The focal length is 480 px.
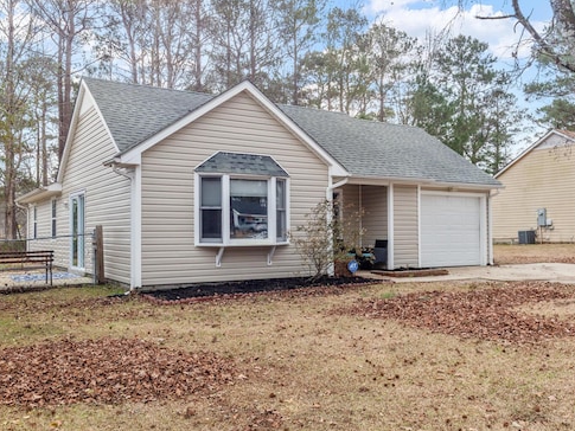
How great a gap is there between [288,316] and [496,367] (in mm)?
3190

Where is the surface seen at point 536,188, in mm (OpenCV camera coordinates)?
(12693, -1370, 25744)

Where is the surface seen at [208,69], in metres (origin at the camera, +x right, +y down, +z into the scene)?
(-3.75, -6.90, 22.47)

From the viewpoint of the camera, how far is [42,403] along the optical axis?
3.59m

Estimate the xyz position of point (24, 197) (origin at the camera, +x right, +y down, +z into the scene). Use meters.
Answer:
(-9.29, -0.65, 16.40)

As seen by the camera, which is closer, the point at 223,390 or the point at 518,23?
the point at 223,390

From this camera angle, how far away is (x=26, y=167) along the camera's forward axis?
86.5ft

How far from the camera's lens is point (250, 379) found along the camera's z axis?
4246 mm

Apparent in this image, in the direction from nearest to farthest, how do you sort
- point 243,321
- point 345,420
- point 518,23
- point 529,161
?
point 345,420
point 243,321
point 518,23
point 529,161

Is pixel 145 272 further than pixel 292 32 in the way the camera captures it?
No

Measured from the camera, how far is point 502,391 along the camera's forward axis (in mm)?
4009

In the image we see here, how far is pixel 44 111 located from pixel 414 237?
19.8m

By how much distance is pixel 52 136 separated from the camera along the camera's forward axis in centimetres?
2413

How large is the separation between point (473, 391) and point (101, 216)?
9.32 m

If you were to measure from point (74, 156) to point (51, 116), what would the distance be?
13.7 metres

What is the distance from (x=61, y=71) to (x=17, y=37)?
213 centimetres

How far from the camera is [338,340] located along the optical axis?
5.70 meters

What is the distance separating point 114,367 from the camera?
4.45 metres

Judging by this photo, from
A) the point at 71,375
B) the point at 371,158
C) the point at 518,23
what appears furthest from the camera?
the point at 371,158

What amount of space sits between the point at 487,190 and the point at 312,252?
25.0ft

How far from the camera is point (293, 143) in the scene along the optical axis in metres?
11.2

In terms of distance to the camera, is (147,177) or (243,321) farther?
(147,177)

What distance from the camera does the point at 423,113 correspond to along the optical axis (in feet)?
90.2
